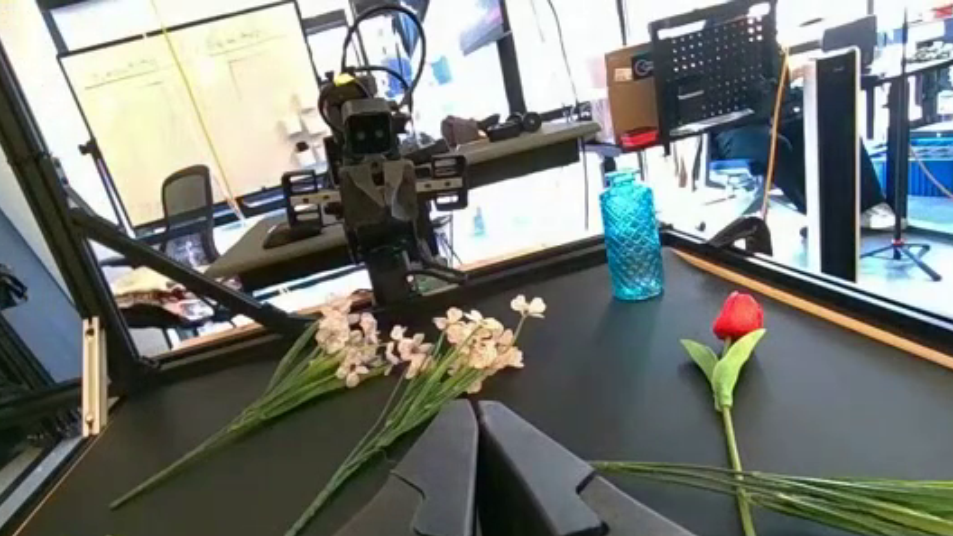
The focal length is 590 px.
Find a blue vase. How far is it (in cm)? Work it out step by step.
Position in the image: (627, 197)
Edge pixels: (622, 171), (640, 298)
Size in the image = sqrt((640 - 622)^2 + (298 - 171)^2) = 128 px
Real size: about 13.4 cm
Depth = focal length * real size / size in the image = 590 * 13.4 / 128 = 61.8 cm
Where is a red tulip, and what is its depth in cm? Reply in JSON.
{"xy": [739, 318], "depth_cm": 46.6}
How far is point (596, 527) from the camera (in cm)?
6.2
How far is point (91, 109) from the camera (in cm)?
285.7
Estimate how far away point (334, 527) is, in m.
0.387
